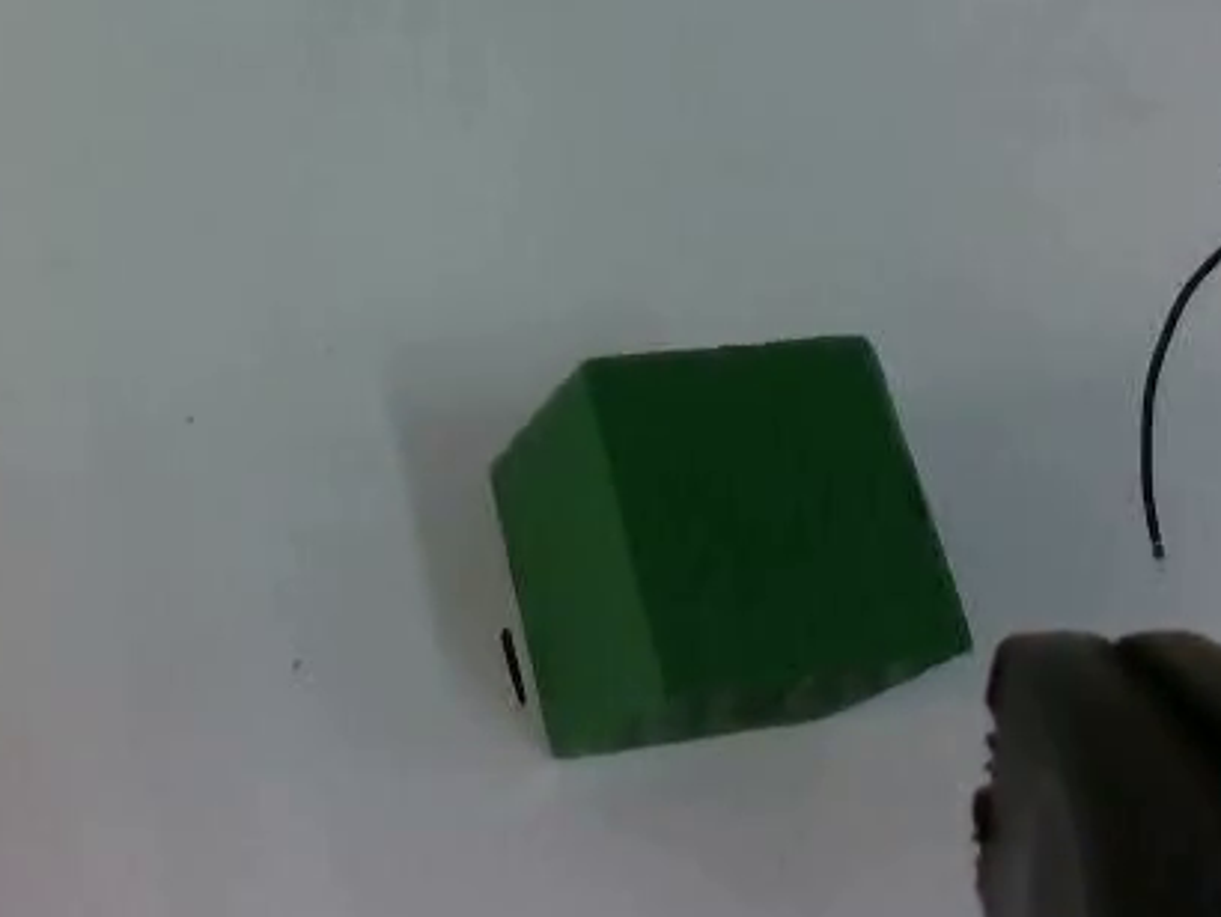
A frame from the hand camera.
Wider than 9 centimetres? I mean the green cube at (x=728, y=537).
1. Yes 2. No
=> 2
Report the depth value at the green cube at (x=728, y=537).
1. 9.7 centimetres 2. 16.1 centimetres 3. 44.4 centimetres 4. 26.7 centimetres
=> 4
